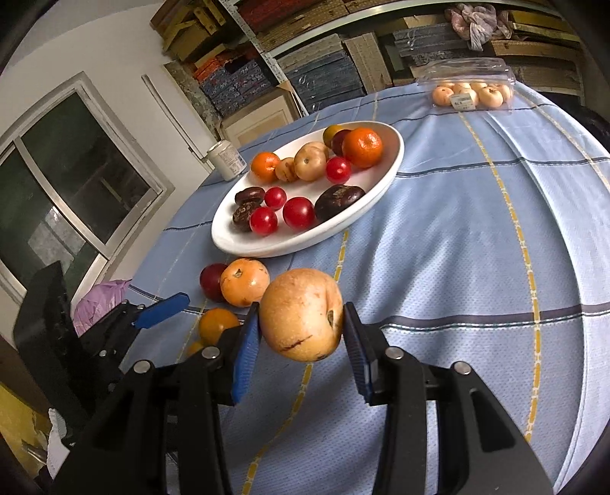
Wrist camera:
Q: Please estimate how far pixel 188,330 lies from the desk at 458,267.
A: 0.268 meters
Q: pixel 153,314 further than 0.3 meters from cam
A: no
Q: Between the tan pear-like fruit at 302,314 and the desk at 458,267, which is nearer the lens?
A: the tan pear-like fruit
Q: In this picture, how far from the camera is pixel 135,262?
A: 1.065 meters
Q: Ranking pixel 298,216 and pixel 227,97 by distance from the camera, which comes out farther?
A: pixel 227,97
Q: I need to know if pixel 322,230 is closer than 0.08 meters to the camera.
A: no
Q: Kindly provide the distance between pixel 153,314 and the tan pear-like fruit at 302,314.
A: 0.160 meters
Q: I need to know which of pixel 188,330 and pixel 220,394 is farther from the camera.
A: pixel 188,330
